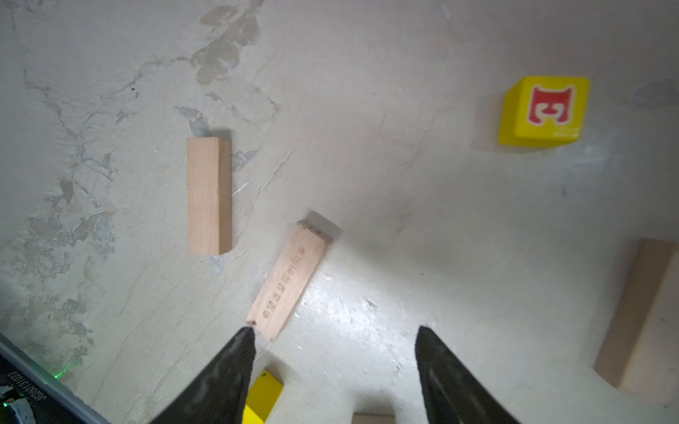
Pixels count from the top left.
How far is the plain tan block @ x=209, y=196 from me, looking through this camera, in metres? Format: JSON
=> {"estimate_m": 0.164}
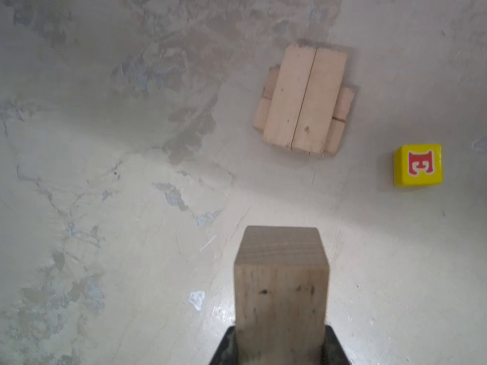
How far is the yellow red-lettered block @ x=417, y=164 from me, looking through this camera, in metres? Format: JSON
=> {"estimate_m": 0.188}
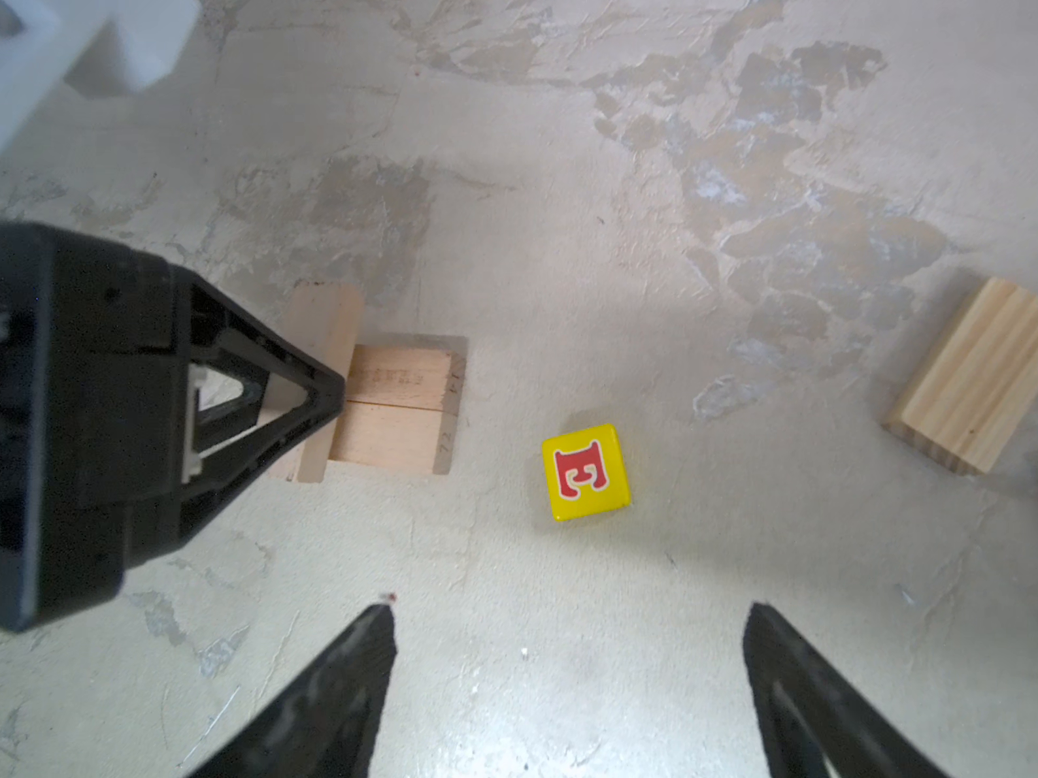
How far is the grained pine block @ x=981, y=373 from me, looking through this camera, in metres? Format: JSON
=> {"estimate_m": 0.149}
